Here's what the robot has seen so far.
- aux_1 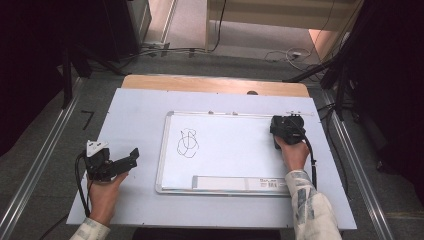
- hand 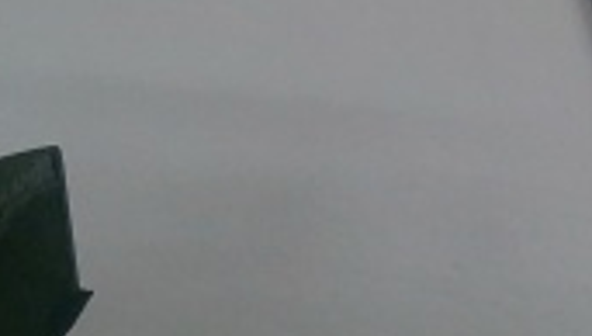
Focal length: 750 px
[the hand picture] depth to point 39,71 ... 19.2 cm
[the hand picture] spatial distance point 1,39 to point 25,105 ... 2.3 cm
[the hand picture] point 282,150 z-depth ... 18.8 cm
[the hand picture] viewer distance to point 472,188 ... 19.0 cm
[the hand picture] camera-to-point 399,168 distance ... 19.0 cm
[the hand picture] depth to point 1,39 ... 19.5 cm
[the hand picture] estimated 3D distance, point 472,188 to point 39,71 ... 11.2 cm
